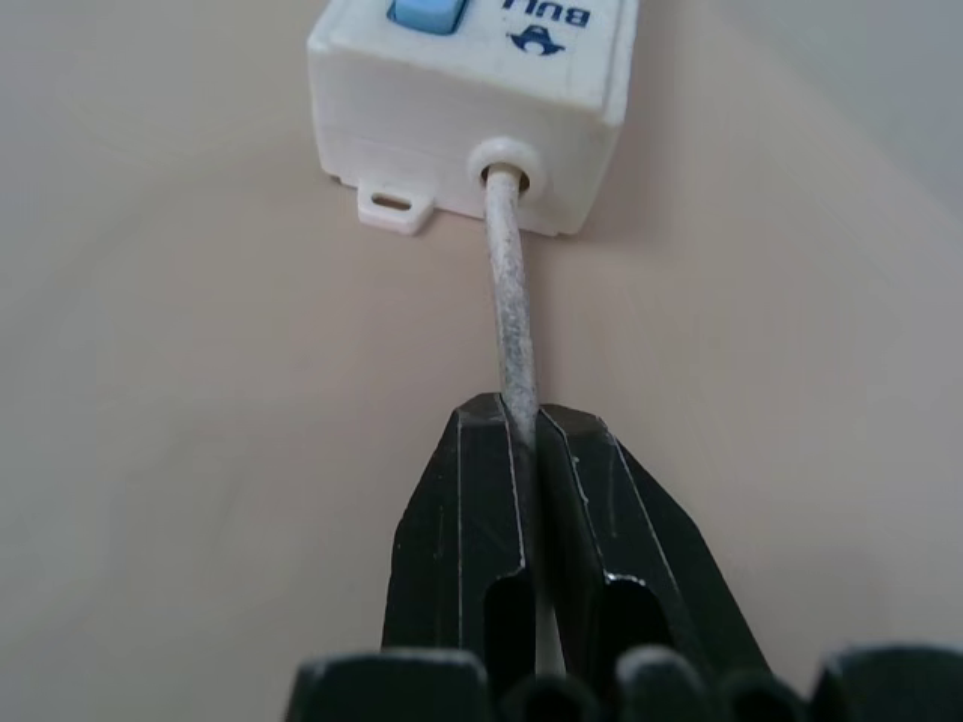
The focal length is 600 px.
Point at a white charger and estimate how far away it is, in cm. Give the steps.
Pixel: (432, 91)
Edge pixels: (313, 117), (623, 117)
Apparent size = 623 - 313 = 310 px
Physical size ≈ 6.5 cm
Distance = focal length · physical size / apparent size = 600 · 6.5 / 310 = 12.6 cm
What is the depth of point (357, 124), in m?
0.126
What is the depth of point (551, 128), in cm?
11.8
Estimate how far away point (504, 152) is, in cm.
12.1
